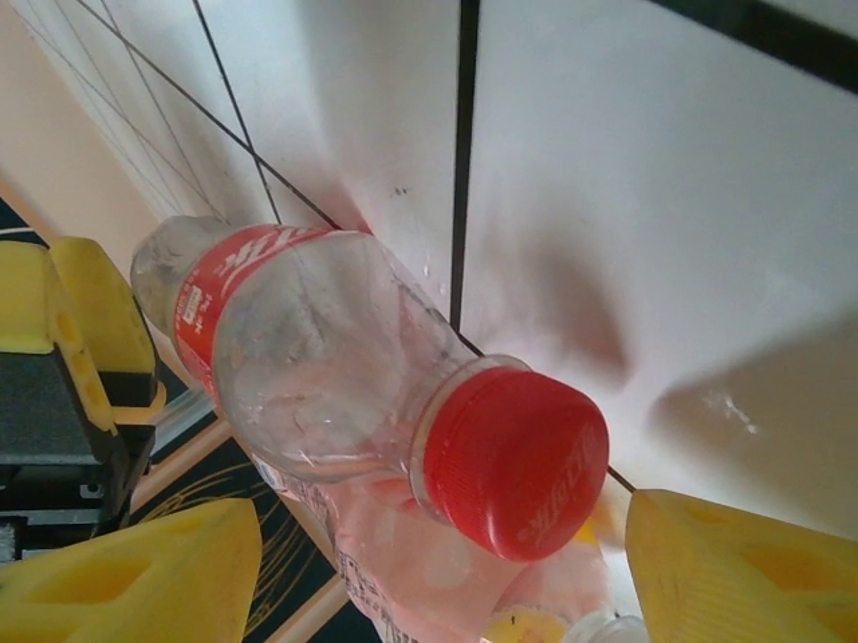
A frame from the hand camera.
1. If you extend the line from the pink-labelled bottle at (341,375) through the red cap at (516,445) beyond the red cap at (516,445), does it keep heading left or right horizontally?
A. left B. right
B
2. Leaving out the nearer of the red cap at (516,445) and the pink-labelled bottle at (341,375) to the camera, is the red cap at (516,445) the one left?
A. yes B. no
B
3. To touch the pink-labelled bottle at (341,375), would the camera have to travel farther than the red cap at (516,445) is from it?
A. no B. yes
B
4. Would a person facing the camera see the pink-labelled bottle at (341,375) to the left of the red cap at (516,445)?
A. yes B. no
B
